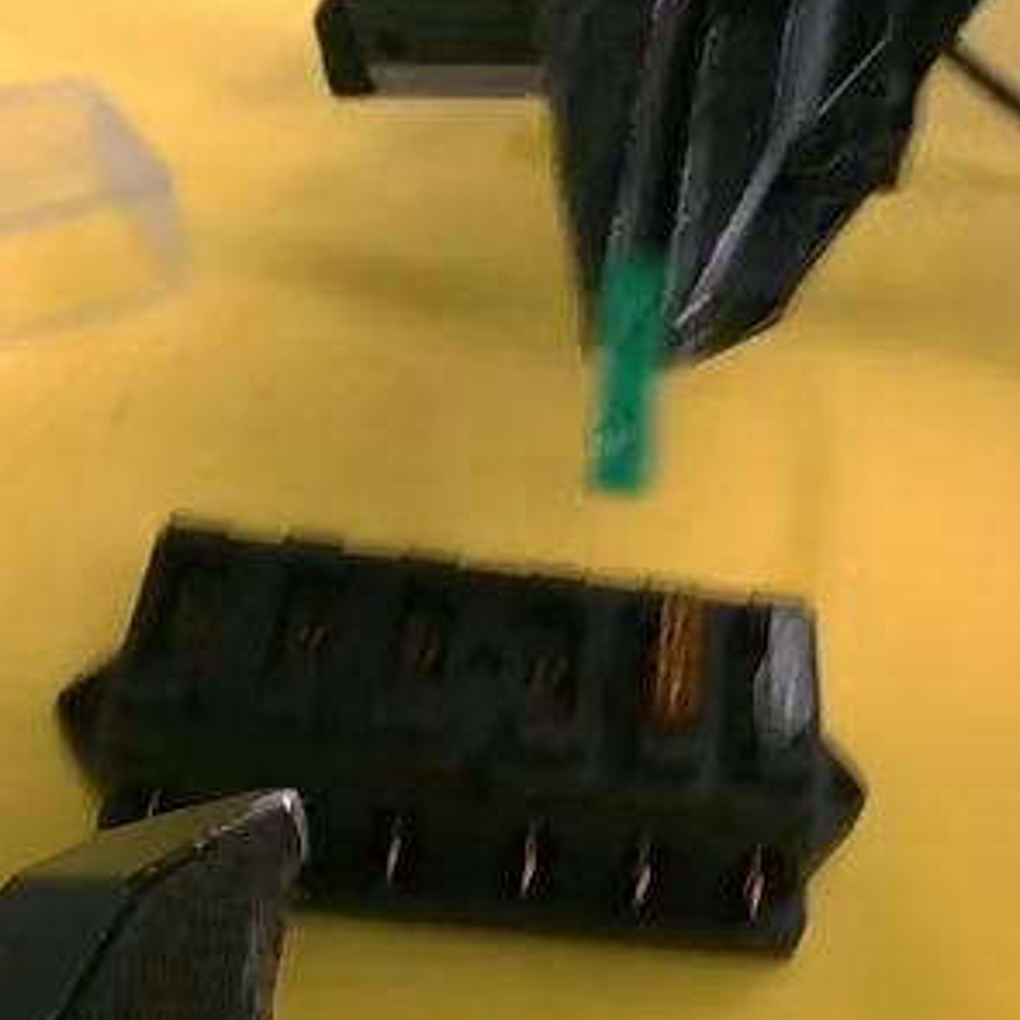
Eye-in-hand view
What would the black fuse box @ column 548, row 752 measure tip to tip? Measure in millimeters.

109 mm

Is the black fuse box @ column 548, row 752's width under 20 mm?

Nope

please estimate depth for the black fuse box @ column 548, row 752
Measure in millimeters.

163 mm

